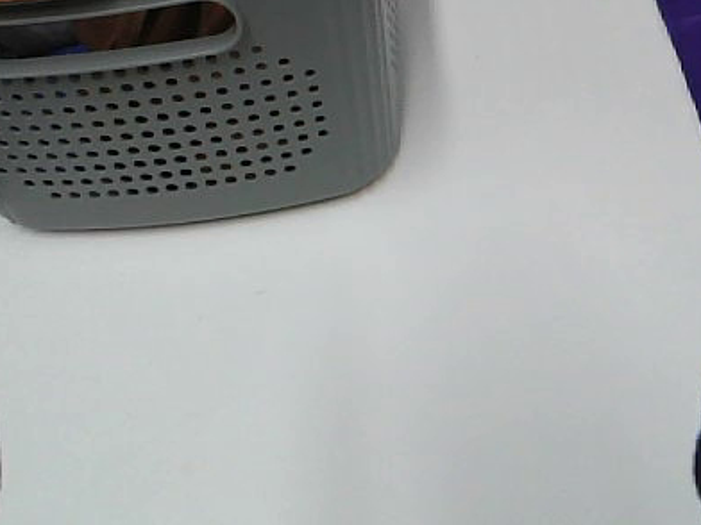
Please tell me the depth of the spot at pixel (156, 109) as seen from the camera. Measure in cm.

39.6 centimetres

In the actual world, the spot at pixel (333, 29) is how far from the spot at pixel (156, 109) (cm)?

9.0 centimetres

Give me the range from the camera to the spot at pixel (673, 183). Measure in cm.

45.2 centimetres

Report the depth value at the spot at pixel (480, 302). Measure in cm.

42.5 centimetres

How distant is the spot at pixel (151, 450) from the spot at pixel (261, 111) (cm)?

16.1 centimetres

